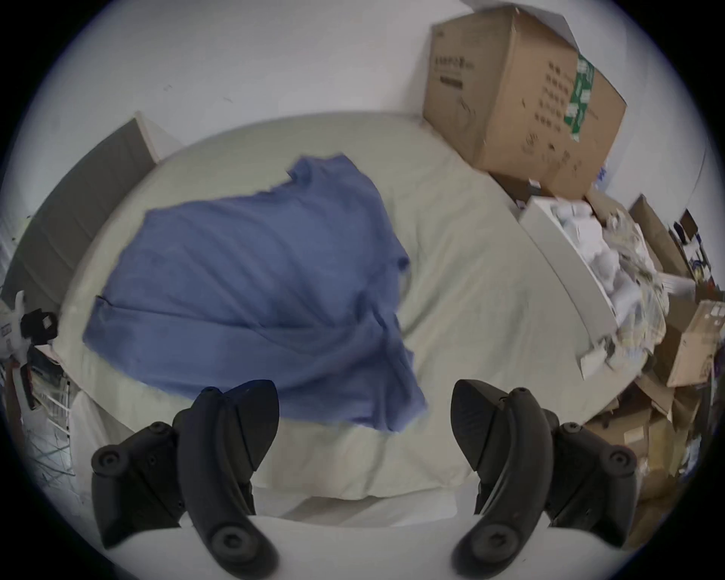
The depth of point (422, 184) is 0.393m.
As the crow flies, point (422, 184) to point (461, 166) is 0.193m.
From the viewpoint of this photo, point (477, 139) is 0.427m away.
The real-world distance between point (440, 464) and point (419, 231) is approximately 0.309m.
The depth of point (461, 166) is 0.466m.
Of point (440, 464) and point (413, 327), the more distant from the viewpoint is point (413, 327).
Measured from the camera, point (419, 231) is 0.317m away.
